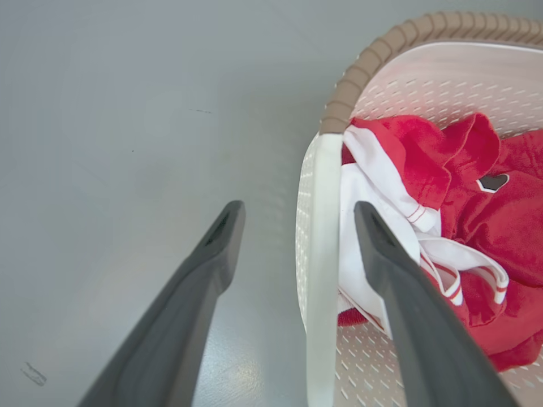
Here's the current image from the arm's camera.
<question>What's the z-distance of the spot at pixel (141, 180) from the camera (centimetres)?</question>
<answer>23.5 cm.</answer>
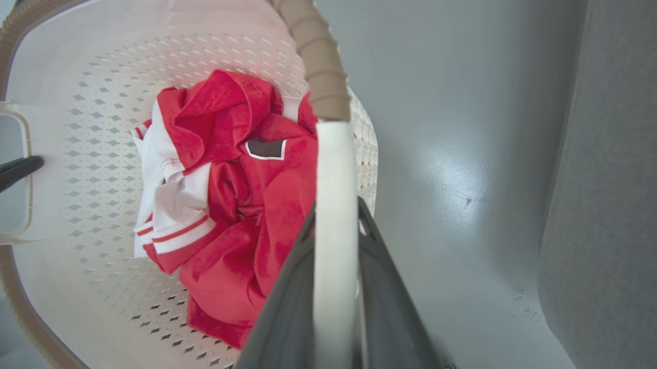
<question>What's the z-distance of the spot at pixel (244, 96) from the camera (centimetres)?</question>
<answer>19.4 cm.</answer>
